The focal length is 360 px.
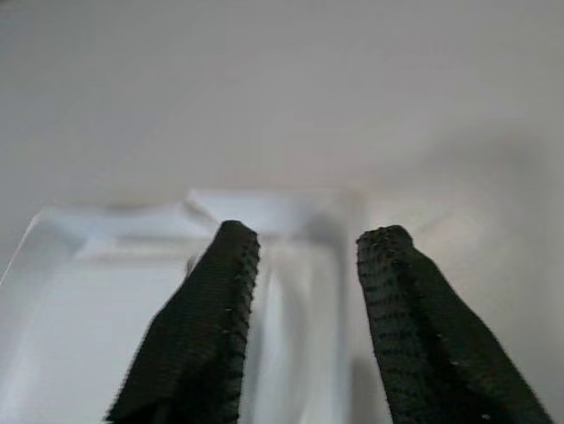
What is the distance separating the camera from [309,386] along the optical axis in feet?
0.407

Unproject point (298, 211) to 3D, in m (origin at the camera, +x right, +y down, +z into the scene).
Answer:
(0.007, 0.000, 0.152)

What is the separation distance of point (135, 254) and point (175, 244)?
2.2cm

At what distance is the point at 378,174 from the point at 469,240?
46 millimetres

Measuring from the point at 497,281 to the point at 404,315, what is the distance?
0.081 m

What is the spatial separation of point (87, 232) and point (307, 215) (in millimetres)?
109

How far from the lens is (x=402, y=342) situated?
0.226 ft

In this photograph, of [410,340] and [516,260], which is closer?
[410,340]

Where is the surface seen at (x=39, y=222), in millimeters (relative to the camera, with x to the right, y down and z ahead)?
(-127, 5, 191)

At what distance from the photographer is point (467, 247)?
0.137 m

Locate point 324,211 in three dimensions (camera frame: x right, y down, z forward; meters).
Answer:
(0.018, 0.000, 0.151)

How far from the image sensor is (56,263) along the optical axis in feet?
0.593

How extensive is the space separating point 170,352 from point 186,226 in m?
0.107

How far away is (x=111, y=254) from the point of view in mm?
173

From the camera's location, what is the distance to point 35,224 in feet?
0.635

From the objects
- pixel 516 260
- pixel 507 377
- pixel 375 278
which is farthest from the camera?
pixel 516 260

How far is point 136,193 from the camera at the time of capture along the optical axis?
19.4 cm

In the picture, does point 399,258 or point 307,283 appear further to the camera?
point 307,283

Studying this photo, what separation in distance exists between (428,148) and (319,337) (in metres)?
0.096

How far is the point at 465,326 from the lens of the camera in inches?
2.41

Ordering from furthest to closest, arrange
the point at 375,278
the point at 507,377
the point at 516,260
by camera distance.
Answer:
the point at 516,260
the point at 375,278
the point at 507,377

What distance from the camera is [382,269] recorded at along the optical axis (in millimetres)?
80
